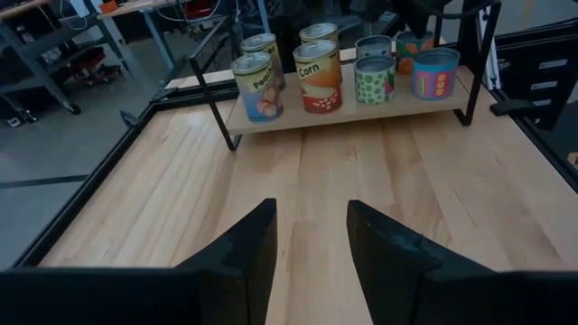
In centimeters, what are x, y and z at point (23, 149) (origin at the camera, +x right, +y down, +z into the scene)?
(-275.1, -16.4, 297.9)

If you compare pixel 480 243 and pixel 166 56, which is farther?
pixel 166 56

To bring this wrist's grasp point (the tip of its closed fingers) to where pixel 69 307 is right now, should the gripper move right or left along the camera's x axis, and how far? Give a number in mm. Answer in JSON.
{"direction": "left", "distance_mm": 37}

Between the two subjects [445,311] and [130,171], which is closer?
[445,311]

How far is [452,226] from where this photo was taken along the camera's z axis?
13.63 inches

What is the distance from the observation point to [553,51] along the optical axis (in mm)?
584

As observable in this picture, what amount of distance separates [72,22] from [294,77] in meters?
4.25

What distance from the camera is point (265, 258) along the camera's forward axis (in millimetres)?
78

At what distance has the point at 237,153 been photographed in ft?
1.79

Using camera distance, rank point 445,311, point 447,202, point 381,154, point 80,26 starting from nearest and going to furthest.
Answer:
point 445,311
point 447,202
point 381,154
point 80,26

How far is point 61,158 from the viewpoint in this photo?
2662mm

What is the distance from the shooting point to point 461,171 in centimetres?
40.5

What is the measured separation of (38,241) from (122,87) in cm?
389.9

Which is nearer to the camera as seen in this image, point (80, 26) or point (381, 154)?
point (381, 154)

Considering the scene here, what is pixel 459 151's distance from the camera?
0.44m

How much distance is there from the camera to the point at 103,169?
1.905ft

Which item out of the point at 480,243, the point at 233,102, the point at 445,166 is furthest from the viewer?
the point at 233,102

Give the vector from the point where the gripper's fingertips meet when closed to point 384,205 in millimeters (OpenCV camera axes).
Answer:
(114, 34, 280)

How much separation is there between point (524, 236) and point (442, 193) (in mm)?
96

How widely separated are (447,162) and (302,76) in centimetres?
25.5

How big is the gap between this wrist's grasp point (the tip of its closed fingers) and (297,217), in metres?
0.30

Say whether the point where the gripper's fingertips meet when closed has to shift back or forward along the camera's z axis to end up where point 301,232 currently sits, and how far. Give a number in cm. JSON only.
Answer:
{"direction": "forward", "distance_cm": 27.6}

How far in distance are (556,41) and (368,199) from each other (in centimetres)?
54.4

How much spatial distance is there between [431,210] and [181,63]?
3909 millimetres

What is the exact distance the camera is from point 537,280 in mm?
36

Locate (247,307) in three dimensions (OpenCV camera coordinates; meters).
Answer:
(-0.009, 0.030, 0.061)

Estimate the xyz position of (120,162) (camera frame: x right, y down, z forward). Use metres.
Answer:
(-0.359, -0.005, 0.611)
